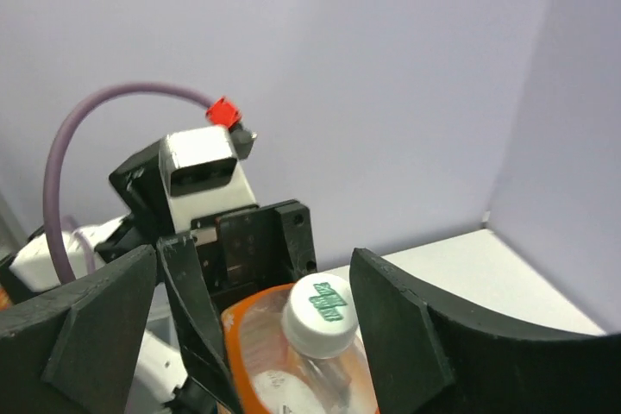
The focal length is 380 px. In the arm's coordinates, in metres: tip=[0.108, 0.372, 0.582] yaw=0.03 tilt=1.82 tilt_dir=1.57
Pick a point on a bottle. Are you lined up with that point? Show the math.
Bottle: pixel (298, 366)
Where the gripper would land, going straight down: (264, 332)
Error right in the image ≈ 0.014 m
Error up in the image ≈ -0.017 m
Image right, in the arm's axes = (cos(yaw), sin(yaw)) = (cos(0.03), sin(0.03)) = (1.000, 0.030)
Image up, in the arm's axes = (-sin(yaw), cos(yaw)) = (-0.030, 1.000)
Move = error right × image right + error up × image up = 0.014 × (1.000, 0.030) + (-0.017) × (-0.030, 1.000) = (0.015, -0.017) m
Target = tip + move = (0.108, 0.372) + (0.015, -0.017) = (0.123, 0.355) m
Length of the move = √(0.015² + (-0.017)²) = 0.023 m
Lined up (within 0.02 m)? 0.023 ≥ 0.02, so no
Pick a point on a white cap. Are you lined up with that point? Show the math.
White cap: pixel (319, 312)
Where the gripper would land, going straight down: (264, 332)
Error right in the image ≈ 0.023 m
Error up in the image ≈ -0.018 m (as if seen from straight overhead; perspective puts the point's pixel above the landing spot)
Image right, in the arm's axes = (cos(yaw), sin(yaw)) = (cos(0.03), sin(0.03)) = (1.000, 0.030)
Image up, in the arm's axes = (-sin(yaw), cos(yaw)) = (-0.030, 1.000)
Move = error right × image right + error up × image up = 0.023 × (1.000, 0.030) + (-0.018) × (-0.030, 1.000) = (0.024, -0.017) m
Target = tip + move = (0.108, 0.372) + (0.024, -0.017) = (0.132, 0.355) m
Length of the move = √(0.024² + (-0.017)²) = 0.029 m
Lined up (within 0.02 m)? 0.029 ≥ 0.02, so no
